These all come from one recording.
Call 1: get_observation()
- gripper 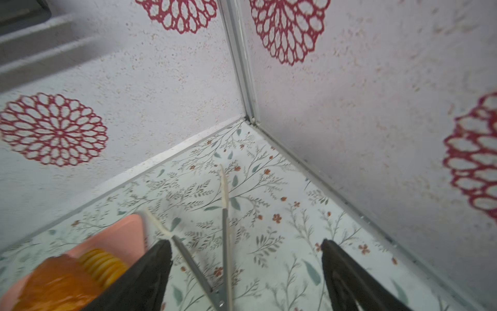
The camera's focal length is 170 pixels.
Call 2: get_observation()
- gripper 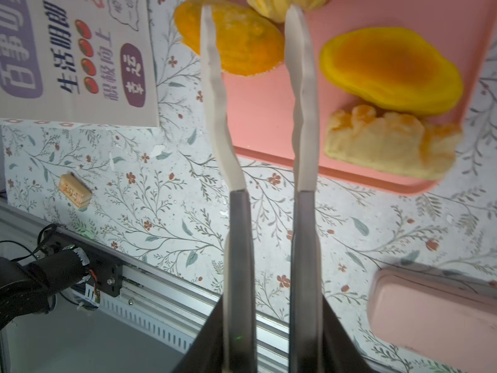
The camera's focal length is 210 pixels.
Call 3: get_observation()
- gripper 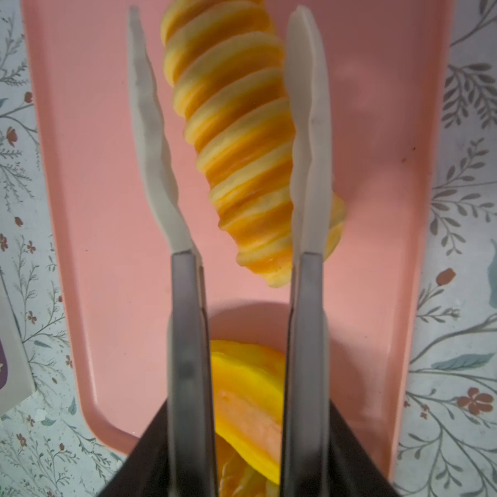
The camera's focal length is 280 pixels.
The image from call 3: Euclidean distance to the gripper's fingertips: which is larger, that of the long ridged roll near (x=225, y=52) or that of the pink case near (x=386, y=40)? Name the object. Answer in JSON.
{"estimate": "pink case"}
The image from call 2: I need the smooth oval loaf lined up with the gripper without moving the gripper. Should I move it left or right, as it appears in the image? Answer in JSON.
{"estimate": "left"}
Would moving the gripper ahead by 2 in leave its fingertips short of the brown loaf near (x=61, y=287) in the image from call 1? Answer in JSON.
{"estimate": true}
